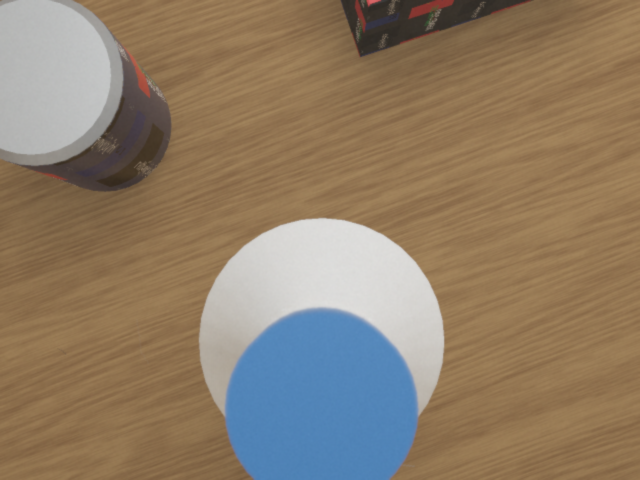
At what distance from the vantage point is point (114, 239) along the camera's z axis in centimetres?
41.8

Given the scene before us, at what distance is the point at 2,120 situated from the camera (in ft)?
1.016

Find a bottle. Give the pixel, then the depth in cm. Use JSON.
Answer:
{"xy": [321, 362], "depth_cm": 11.5}

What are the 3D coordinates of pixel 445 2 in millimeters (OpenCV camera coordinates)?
(63, -119, 372)

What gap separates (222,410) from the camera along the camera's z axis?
22.7cm

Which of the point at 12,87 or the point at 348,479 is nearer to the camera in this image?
the point at 348,479

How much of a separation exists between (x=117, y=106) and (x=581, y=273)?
0.265m

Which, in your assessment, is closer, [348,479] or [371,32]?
[348,479]

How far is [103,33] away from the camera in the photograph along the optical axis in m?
0.313

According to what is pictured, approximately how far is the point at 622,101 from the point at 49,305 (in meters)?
0.343

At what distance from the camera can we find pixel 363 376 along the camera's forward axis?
4.53 inches

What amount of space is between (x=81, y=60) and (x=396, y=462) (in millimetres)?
251

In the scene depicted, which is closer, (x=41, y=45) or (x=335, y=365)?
(x=335, y=365)

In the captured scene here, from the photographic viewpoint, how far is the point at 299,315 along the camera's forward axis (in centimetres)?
11.6

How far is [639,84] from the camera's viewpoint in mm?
421

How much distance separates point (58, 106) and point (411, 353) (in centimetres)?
19.5

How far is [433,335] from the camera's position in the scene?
0.718 feet

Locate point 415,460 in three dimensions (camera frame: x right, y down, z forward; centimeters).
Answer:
(5.3, 12.2, 41.2)
